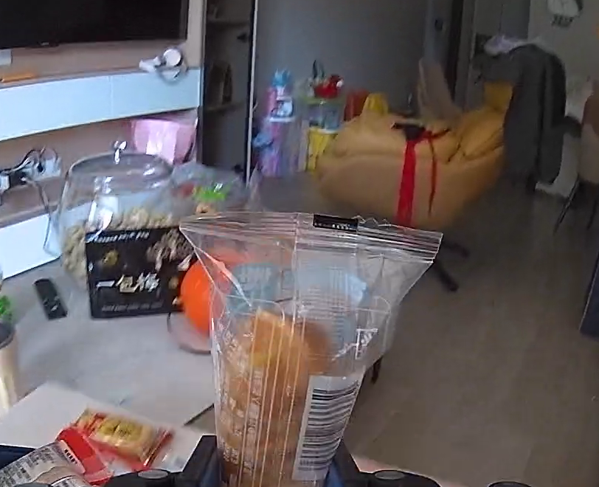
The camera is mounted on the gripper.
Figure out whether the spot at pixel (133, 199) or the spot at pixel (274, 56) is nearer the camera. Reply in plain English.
The spot at pixel (133, 199), by the look of it.
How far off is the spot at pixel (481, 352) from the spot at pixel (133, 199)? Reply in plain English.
My estimate is 1.25 m.
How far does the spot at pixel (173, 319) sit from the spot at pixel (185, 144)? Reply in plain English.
Around 1.75 m.
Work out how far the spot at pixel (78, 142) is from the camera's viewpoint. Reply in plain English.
The camera is 2.38 m from the spot at pixel (78, 142).
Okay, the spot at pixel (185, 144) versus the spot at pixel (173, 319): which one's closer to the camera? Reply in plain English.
Should be the spot at pixel (173, 319).
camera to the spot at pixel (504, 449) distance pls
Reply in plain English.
Maybe 1.28 m.
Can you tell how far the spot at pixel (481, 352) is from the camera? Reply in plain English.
Looks like 1.74 m.
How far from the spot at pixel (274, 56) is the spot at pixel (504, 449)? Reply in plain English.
2.74 m or so.
